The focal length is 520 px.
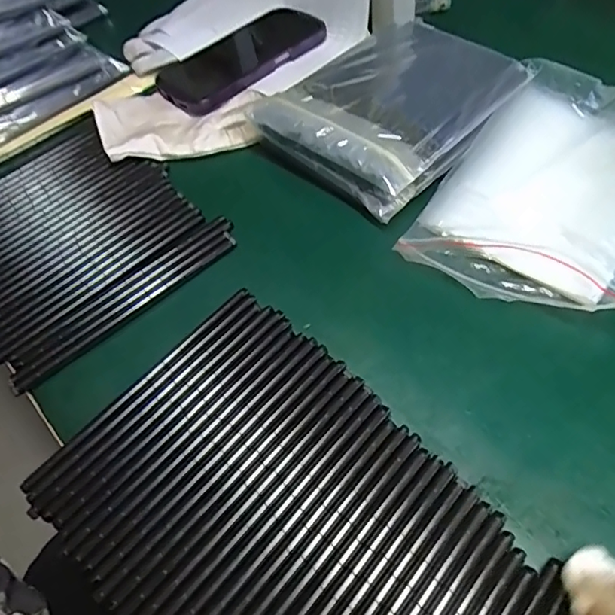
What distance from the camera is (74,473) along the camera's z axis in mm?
297

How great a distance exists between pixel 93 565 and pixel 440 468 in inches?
7.33

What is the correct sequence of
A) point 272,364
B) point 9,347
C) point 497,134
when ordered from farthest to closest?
point 497,134
point 9,347
point 272,364

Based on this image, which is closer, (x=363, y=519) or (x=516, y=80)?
(x=363, y=519)

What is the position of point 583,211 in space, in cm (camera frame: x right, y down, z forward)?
(18.7, -6.5, 34.1)

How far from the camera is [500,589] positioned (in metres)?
0.239

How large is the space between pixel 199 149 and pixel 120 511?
11.74 inches

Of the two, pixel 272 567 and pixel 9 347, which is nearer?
pixel 272 567

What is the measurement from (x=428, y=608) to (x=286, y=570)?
70mm

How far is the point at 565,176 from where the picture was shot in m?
0.358

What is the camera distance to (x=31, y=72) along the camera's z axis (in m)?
0.497

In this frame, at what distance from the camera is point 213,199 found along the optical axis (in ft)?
1.521

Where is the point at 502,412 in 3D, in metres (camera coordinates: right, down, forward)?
(0.113, 0.061, 0.292)

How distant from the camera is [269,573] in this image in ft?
0.833

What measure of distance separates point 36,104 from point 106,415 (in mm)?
353

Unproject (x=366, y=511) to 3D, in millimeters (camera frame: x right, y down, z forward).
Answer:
(31, 106, 265)

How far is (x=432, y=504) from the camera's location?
263 millimetres

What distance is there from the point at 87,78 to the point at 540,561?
56.0 cm

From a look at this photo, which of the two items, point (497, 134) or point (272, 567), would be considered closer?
point (272, 567)

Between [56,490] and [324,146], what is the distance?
0.926ft

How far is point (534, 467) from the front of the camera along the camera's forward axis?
0.273 meters

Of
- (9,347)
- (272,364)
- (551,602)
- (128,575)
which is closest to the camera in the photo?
(551,602)

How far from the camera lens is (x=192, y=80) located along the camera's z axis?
525mm
